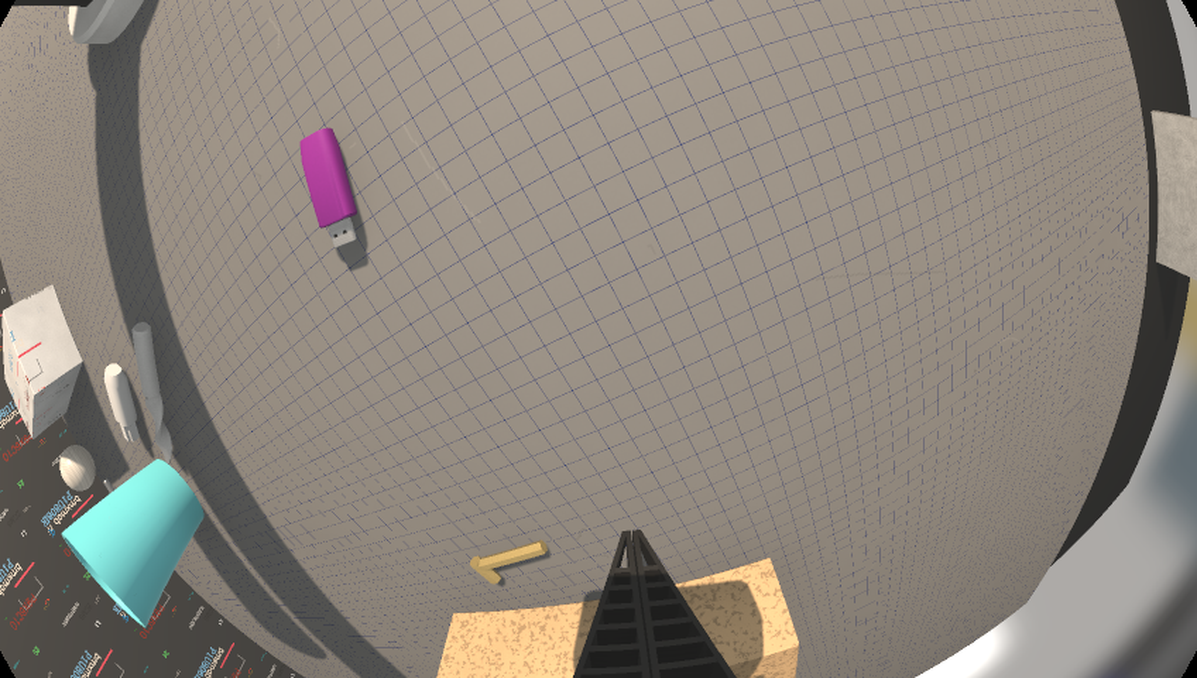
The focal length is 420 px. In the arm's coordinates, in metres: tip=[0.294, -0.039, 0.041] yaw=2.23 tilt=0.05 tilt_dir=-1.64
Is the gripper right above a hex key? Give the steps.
Hex key: at (504, 558)
Spot straight below the gripper: (629, 506)
Gap right in the picture ≈ -0.051 m
Gap up in the picture ≈ -0.027 m
Picture right, in the arm's axes = (cos(yaw), sin(yaw)) = (cos(2.23), sin(2.23)) = (-0.612, 0.790)
Picture up, in the arm's axes = (-sin(yaw), cos(yaw)) = (-0.790, -0.612)
Move = gap right × picture right + gap up × picture up = -0.051 × (-0.612, 0.790) + (-0.027) × (-0.790, -0.612) = (0.053, -0.024) m
Target = tip + move = (0.294, -0.039) + (0.053, -0.024) = (0.347, -0.063) m
Distance to move = √(0.053² + (-0.024)²) = 0.058 m
Lined up (within 0.02 m)? 0.058 ≥ 0.02, so no
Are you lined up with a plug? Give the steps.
Plug: at (329, 185)
Spot straight below the gripper: (629, 506)
Gap right in the picture ≈ -0.080 m
Gap up in the picture ≈ 0.119 m
Picture right, in the arm's axes = (cos(yaw), sin(yaw)) = (cos(2.23), sin(2.23)) = (-0.612, 0.790)
Picture up, in the arm's axes = (-sin(yaw), cos(yaw)) = (-0.790, -0.612)
Move = gap right × picture right + gap up × picture up = -0.080 × (-0.612, 0.790) + 0.119 × (-0.790, -0.612) = (-0.045, -0.136) m
Target = tip + move = (0.294, -0.039) + (-0.045, -0.136) = (0.249, -0.175) m
Distance to move = √((-0.045)² + (-0.136)²) = 0.143 m
Lined up (within 0.02 m)? 0.143 ≥ 0.02, so no
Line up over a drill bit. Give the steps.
Drill bit: at (151, 384)
Spot straight below the gripper: (629, 506)
Gap right in the picture ≈ -0.231 m
Gap up in the picture ≈ 0.053 m
Picture right, in the arm's axes = (cos(yaw), sin(yaw)) = (cos(2.23), sin(2.23)) = (-0.612, 0.790)
Picture up, in the arm's axes = (-sin(yaw), cos(yaw)) = (-0.790, -0.612)
Move = gap right × picture right + gap up × picture up = -0.231 × (-0.612, 0.790) + 0.053 × (-0.790, -0.612) = (0.100, -0.215) m
Target = tip + move = (0.294, -0.039) + (0.100, -0.215) = (0.394, -0.254) m
Distance to move = √(0.100² + (-0.215)²) = 0.237 m
Lined up to begin with (within 0.02 m)? 0.237 ≥ 0.02, so no
